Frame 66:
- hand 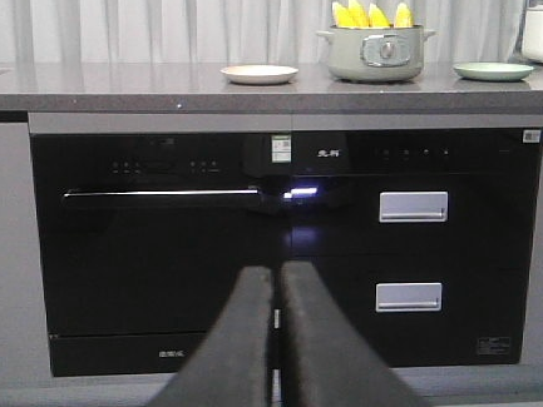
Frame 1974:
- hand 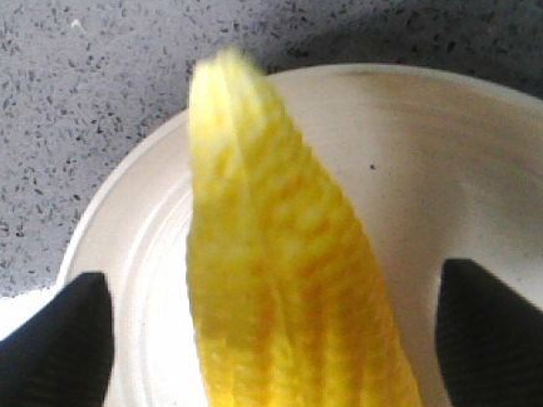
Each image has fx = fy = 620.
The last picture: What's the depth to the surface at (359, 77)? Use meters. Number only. 0.15
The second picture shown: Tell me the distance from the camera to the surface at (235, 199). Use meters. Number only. 0.13
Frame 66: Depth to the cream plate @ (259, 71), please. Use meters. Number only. 1.61
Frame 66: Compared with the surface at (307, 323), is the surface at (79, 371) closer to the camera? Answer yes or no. No
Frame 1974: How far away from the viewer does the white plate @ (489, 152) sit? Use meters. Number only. 0.15
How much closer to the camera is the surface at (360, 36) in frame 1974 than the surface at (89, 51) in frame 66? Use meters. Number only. 1.80
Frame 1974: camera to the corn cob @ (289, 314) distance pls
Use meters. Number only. 0.13
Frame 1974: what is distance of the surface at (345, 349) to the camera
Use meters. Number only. 0.13
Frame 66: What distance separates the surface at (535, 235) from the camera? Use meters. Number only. 1.53
